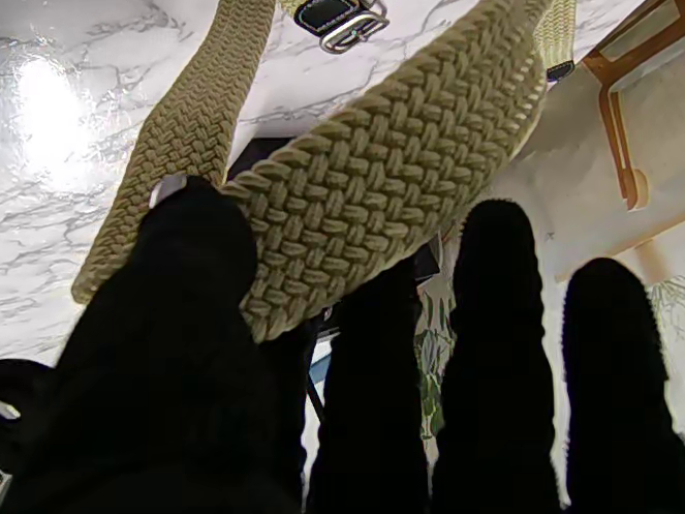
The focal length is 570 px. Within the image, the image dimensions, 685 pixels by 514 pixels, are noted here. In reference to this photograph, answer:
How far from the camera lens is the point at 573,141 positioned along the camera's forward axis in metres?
0.709

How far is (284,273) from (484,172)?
0.053 meters

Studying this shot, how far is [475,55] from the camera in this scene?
5.09 inches

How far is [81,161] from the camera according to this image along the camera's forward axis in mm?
399

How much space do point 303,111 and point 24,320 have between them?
0.432m

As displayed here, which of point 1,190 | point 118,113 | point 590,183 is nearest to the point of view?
point 118,113

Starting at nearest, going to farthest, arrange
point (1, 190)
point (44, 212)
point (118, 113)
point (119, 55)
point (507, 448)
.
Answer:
point (507, 448) < point (119, 55) < point (118, 113) < point (1, 190) < point (44, 212)

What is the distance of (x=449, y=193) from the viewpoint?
12.9 centimetres

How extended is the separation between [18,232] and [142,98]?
0.185 metres

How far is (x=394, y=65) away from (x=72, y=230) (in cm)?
30.1

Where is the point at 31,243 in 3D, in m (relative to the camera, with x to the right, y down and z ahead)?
(-0.261, -0.012, 0.486)

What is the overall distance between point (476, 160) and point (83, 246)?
48.0 centimetres

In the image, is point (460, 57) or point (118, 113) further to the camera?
point (118, 113)

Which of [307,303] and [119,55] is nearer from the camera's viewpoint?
[307,303]

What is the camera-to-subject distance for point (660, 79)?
0.609 metres

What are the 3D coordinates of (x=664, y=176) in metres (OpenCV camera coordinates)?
(0.364, -0.091, 0.617)

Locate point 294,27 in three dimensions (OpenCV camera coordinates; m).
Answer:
(-0.029, -0.141, 0.345)

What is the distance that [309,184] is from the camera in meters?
0.120

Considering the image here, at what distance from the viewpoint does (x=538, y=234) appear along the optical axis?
30.12 inches

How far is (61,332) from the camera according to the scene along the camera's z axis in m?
0.751

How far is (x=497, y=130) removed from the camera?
5.27 inches

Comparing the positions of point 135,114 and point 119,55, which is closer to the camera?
point 119,55

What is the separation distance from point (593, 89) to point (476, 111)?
2.101 feet
